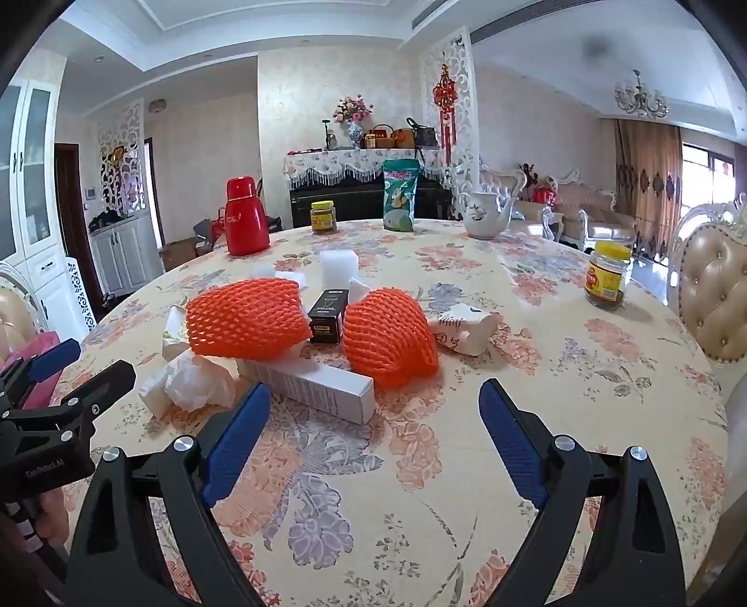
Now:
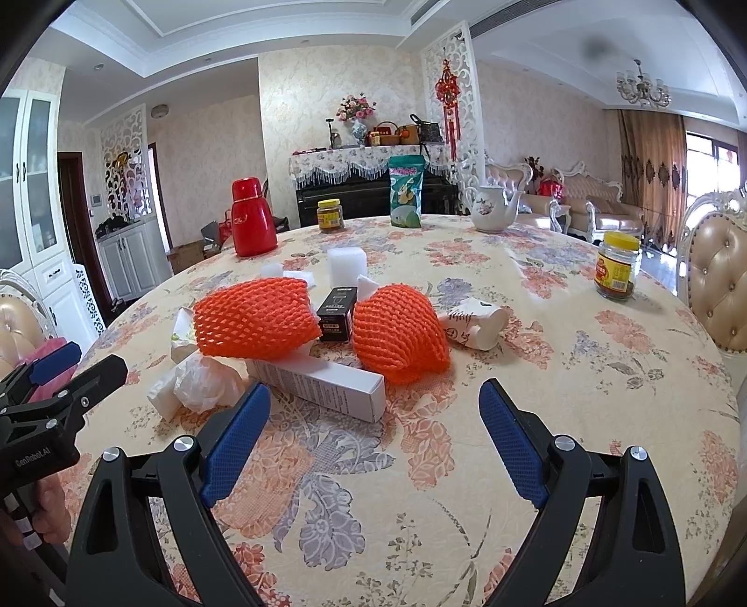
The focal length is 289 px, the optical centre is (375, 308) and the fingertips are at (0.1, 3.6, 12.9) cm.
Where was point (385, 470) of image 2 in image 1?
[373, 471]
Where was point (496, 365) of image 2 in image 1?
[485, 370]
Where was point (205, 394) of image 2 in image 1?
[196, 392]
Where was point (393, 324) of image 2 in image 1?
[383, 327]
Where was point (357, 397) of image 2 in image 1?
[347, 399]
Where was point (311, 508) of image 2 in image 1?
[300, 508]
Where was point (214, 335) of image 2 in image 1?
[206, 334]
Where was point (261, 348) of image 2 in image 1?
[252, 348]
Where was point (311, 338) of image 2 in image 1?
[301, 339]
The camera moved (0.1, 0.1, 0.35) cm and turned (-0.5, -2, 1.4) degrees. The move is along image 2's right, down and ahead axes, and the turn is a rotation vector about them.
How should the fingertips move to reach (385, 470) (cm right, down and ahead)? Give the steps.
Match in image 1: (373, 471)
Lens distortion: too large to triangulate
Depth by eye ≈ 18.7 cm
Right of the camera ≈ 0.7 cm
Down from the camera ≈ 11.8 cm
Offset = (right, down, depth) - fingertips = (0.7, 11.8, 18.7) - (0.1, 3.6, 12.9) = (0.6, 8.2, 5.8) cm
Would closing now pinch that exact spot? no
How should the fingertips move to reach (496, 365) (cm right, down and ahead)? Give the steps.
Match in image 1: (485, 370)
Lens distortion: small
Corrected for the turn = (485, 370) rotated by (0.5, 2, -1.4) degrees = (498, 365)
Shift in x = 498 - 496 = 2 px, too small to triangulate
Depth by eye ≈ 28.2 cm
Right of the camera ≈ 12.8 cm
Down from the camera ≈ 6.0 cm
Offset = (right, down, depth) - fingertips = (12.8, 6.0, 28.2) - (0.1, 3.6, 12.9) = (12.7, 2.4, 15.3) cm
Would closing now pinch that exact spot? no
